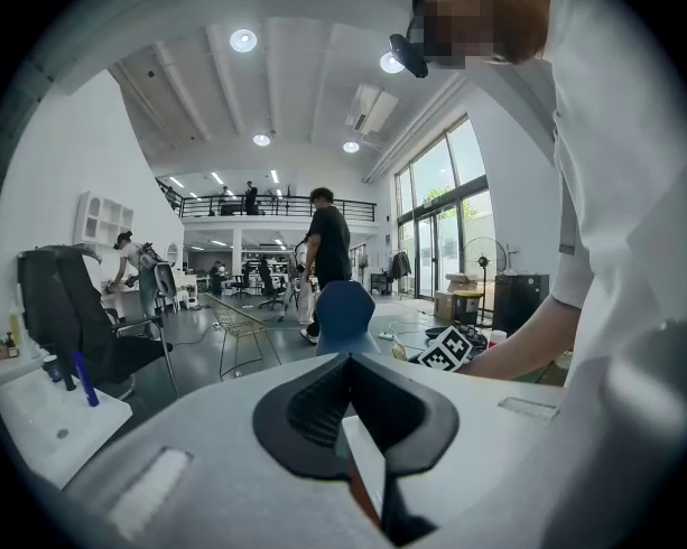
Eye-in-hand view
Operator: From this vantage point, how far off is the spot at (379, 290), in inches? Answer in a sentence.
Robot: The z-distance from the camera to the spot at (379, 290) is 235.9 in.
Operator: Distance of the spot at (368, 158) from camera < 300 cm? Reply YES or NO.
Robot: NO
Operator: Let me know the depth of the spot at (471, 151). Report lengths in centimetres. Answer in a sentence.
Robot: Relative to the camera, the spot at (471, 151) sits at a depth of 263.5 cm.
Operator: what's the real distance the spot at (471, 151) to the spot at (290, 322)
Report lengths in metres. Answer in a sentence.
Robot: The spot at (471, 151) and the spot at (290, 322) are 5.121 m apart.
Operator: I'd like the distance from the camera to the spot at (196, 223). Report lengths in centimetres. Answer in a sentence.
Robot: Looking through the camera, the spot at (196, 223) is about 473.6 cm away.
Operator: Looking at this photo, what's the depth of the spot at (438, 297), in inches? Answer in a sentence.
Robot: From where the picture was taken, the spot at (438, 297) is about 116.5 in away.
